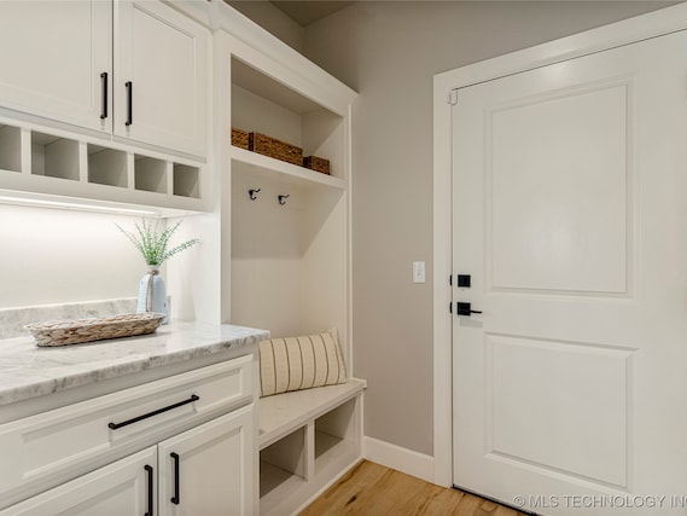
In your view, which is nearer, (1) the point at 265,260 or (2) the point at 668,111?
(2) the point at 668,111

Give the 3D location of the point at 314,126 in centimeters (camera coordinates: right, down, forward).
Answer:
(-18, -84, 248)

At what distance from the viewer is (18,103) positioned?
1.09 meters

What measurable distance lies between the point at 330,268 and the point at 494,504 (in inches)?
58.7

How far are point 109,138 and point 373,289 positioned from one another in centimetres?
150

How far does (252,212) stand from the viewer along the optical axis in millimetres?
2184

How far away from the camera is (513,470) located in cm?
184

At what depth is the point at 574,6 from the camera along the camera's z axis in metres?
1.68

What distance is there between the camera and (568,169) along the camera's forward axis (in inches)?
66.5

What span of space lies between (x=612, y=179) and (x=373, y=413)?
171cm

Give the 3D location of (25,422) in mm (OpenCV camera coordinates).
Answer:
(-696, 361, 855)

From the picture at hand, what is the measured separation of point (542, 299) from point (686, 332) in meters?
0.51

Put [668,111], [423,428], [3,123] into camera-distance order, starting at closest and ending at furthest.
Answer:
[3,123], [668,111], [423,428]

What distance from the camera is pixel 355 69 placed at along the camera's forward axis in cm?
237

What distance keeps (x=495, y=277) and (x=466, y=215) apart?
0.34 m

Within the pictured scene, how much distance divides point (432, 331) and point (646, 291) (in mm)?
942

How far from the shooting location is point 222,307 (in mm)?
1600

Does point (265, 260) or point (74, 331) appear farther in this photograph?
point (265, 260)

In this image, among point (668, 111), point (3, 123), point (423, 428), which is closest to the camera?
point (3, 123)

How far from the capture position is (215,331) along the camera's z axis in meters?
1.44

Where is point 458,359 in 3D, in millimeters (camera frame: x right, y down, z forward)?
(594, 525, 1988)

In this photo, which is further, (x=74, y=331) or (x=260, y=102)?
(x=260, y=102)

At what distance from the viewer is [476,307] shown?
193 cm
